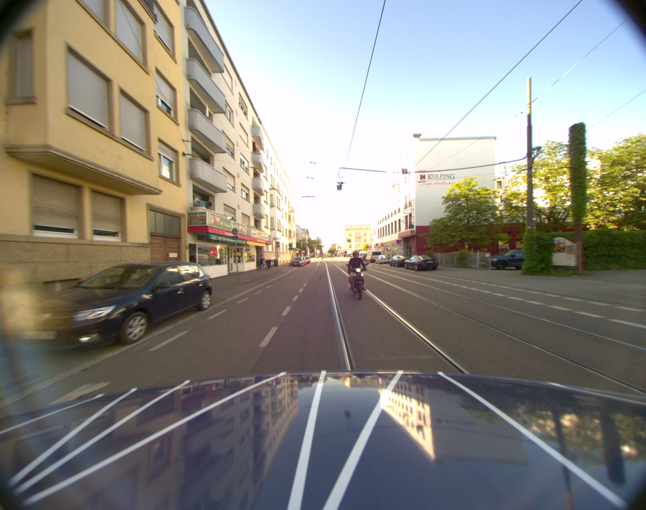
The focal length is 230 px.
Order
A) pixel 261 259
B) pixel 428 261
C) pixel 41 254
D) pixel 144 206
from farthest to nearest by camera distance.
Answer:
pixel 261 259
pixel 428 261
pixel 144 206
pixel 41 254

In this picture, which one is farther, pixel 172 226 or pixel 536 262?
pixel 536 262

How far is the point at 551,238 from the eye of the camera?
42.5ft

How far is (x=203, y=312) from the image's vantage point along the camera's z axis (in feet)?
22.5

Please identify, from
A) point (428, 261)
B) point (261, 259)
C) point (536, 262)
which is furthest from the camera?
point (261, 259)

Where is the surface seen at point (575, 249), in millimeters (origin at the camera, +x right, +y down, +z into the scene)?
(13128, -422, 11857)

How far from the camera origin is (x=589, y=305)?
7.14 meters

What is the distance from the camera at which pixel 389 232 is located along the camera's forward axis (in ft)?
143

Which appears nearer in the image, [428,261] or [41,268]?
[41,268]

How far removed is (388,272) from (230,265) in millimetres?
13708

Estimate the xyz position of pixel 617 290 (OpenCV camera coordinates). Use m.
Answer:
(11.27, 1.27, 8.73)

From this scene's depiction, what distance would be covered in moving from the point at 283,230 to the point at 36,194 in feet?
117

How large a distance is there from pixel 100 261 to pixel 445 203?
30503 mm

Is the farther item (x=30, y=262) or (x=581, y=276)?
(x=581, y=276)

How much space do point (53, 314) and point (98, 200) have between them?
19.0ft

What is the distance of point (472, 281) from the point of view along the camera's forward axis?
44.2 feet

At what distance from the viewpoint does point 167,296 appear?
5.25 meters

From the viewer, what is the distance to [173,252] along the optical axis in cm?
1145

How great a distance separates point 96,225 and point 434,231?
89.8 feet

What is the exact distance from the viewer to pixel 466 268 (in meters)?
20.1

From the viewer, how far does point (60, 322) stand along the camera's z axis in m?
3.58

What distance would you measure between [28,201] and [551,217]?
130 ft

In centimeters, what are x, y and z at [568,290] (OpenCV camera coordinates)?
(1013, 135, 940)
